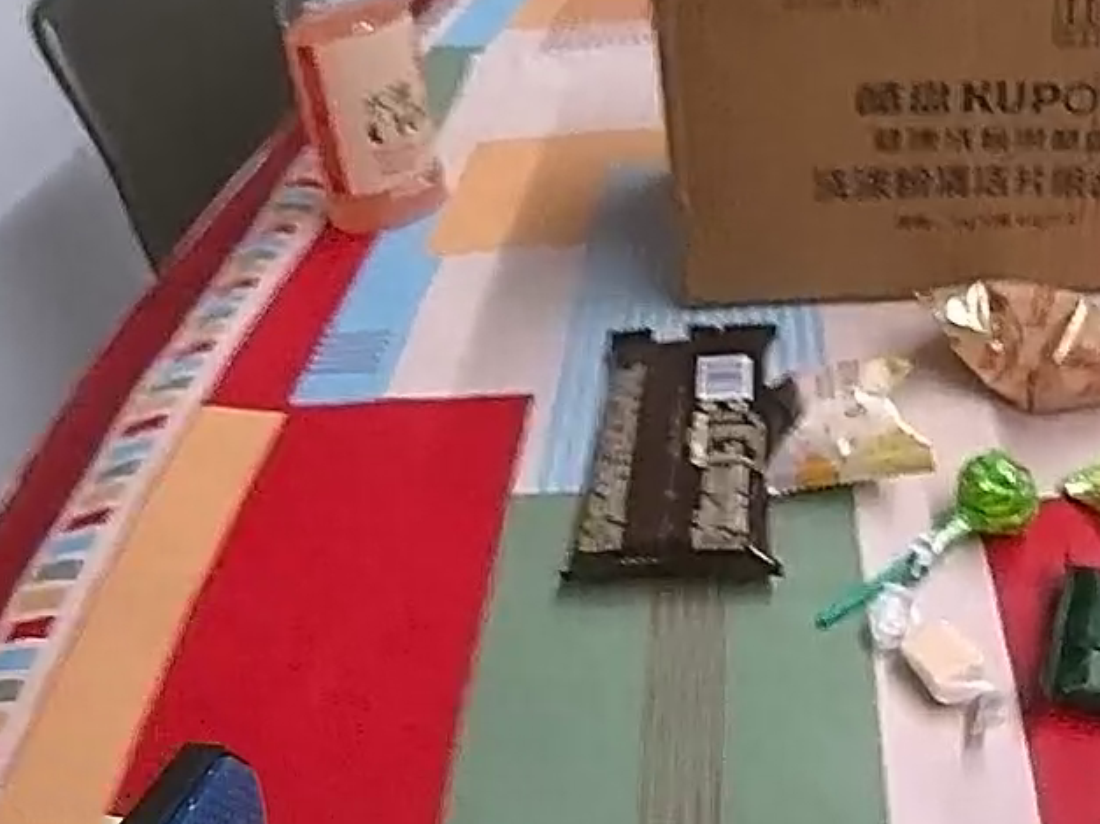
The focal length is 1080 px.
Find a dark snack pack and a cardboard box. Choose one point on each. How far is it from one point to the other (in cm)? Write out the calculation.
Dark snack pack: at (676, 493), depth ≈ 32.7 cm
Cardboard box: at (918, 74), depth ≈ 35.9 cm
Difference in the image plane ≈ 16.8 cm
Depth difference = 35.9 - 32.7 = 3.2 cm
Straight-line distance = √(difference in the image plane² + depth difference²) = √(16.8² + 3.2²) = 17.1 cm
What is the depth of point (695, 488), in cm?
32.8
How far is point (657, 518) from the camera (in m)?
0.318
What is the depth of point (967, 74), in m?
0.359
